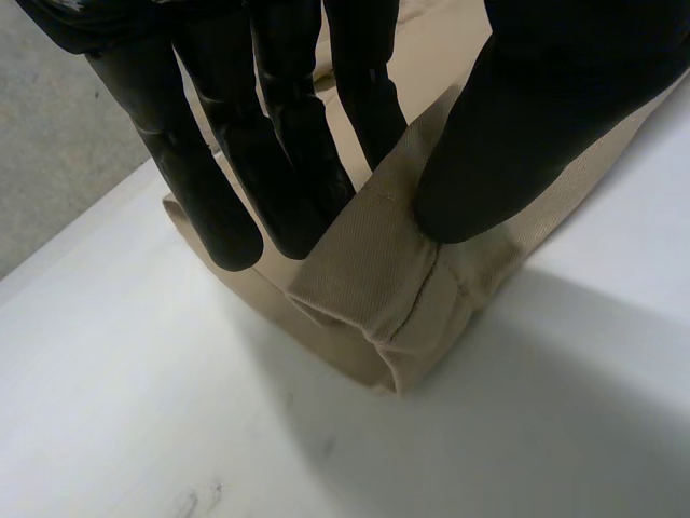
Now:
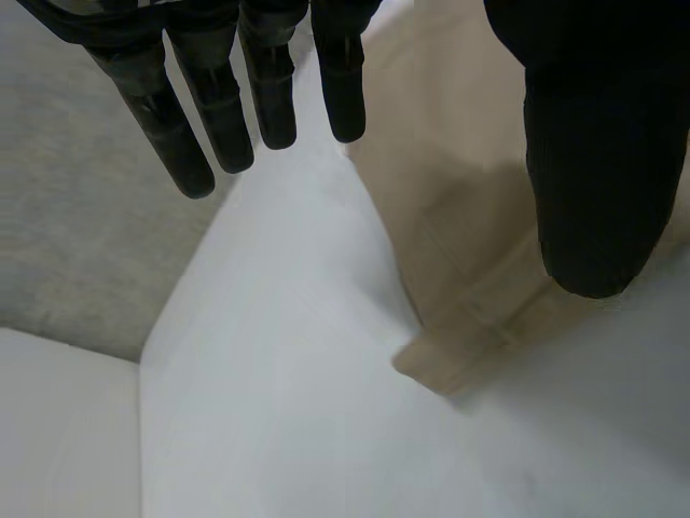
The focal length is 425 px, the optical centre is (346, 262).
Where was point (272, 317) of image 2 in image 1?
[110, 278]
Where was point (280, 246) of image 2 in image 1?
[149, 219]
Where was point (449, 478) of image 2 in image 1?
[214, 406]
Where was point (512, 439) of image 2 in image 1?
[288, 364]
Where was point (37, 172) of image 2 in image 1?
out of view
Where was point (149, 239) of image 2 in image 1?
[12, 198]
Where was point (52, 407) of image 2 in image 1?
out of view
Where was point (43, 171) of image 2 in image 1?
out of view
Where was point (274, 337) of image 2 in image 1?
[103, 295]
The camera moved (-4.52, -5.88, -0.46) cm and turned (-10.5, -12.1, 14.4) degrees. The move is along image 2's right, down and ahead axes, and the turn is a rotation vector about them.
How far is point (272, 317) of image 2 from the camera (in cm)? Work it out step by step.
Match in image 1: (110, 278)
Lens distortion: small
With the camera's turn undone = (110, 278) rotated by (10.5, 12.1, -14.4) degrees = (217, 245)
Parallax in y = 245 − 317 = -72 px
Pixels from centre = 245 − 262 = -17 px
Depth = (focal length × move down − pixels from centre × move ahead) ÷ parallax = (425 × (-5.88) − (-17) × (-0.46)) ÷ (-72) = (-2499 − 7.82) ÷ (-72) = -2506.82 ÷ (-72) = 34.8 cm
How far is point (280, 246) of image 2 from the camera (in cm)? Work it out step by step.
Match in image 1: (149, 219)
Lens distortion: small
With the camera's turn undone = (149, 219) rotated by (10.5, 12.1, -14.4) degrees = (232, 183)
Parallax in y = 183 − 246 = -63 px
Pixels from centre = 183 − 262 = -79 px
Depth = (focal length × move down − pixels from centre × move ahead) ÷ parallax = (425 × (-5.88) − (-79) × (-0.46)) ÷ (-63) = (-2499 − 36.34) ÷ (-63) = -2535.34 ÷ (-63) = 40.2 cm
